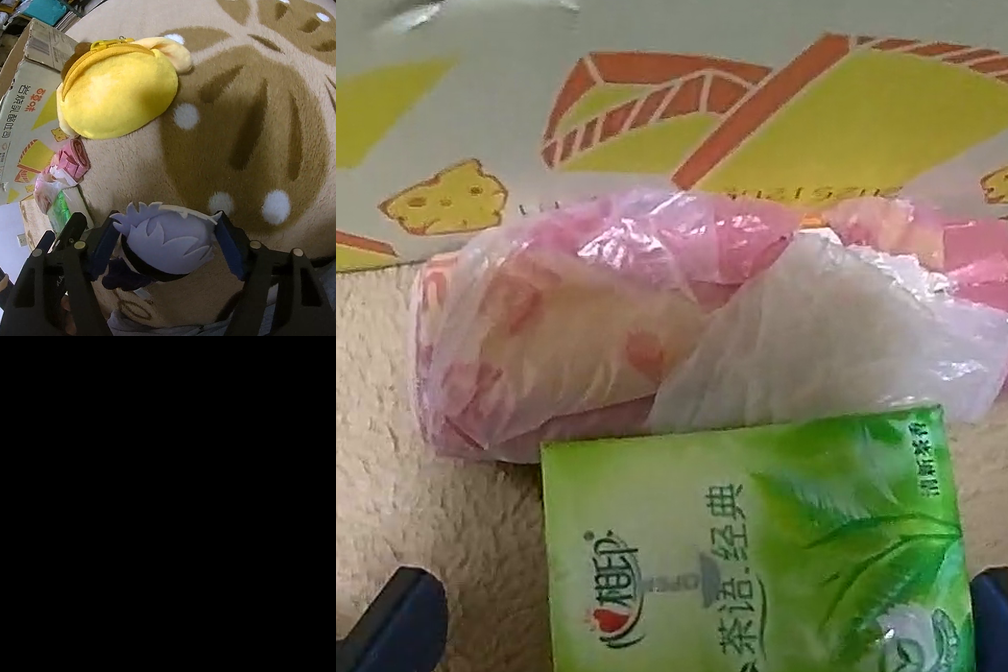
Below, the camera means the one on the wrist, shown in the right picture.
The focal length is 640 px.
Q: How far back is the surface at (479,398) relative to the printed cardboard box at (695,14), as seen by the camera in mm?
A: 34 millimetres
Q: Camera-to-surface at (560,499) range in mm?
A: 109 millimetres
Q: Distance, the green tissue pack at (757,563) to the printed cardboard box at (695,14) in mm?
A: 84 millimetres
Q: I want to know how far the green tissue pack at (757,563) is from the camera. I need it in mm.
A: 99 millimetres
Q: Which of the surface at (886,37) or the surface at (807,149) is the shorter distance from the camera?
A: the surface at (886,37)
